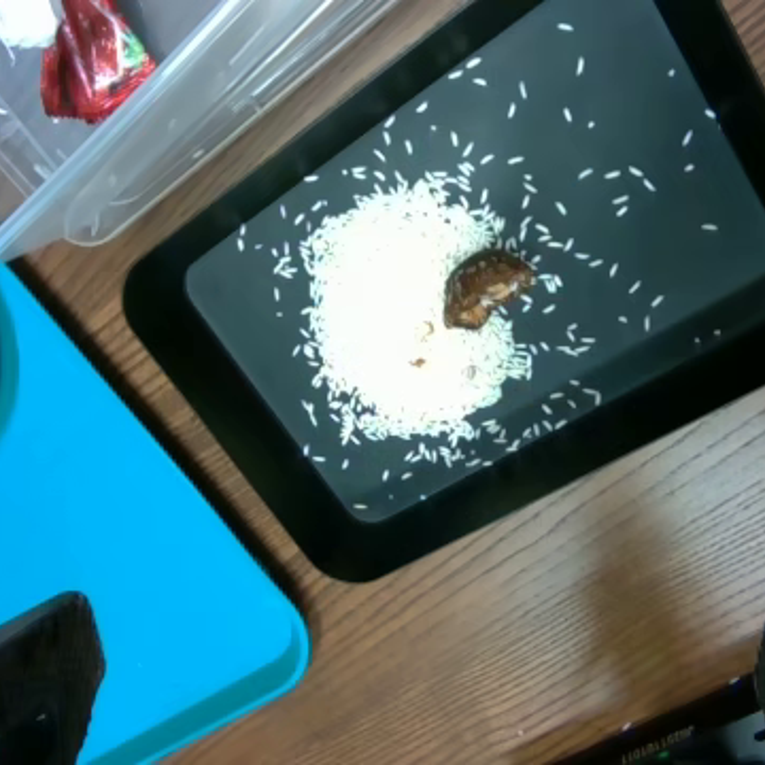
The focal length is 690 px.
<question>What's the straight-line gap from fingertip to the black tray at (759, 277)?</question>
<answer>266 mm.</answer>
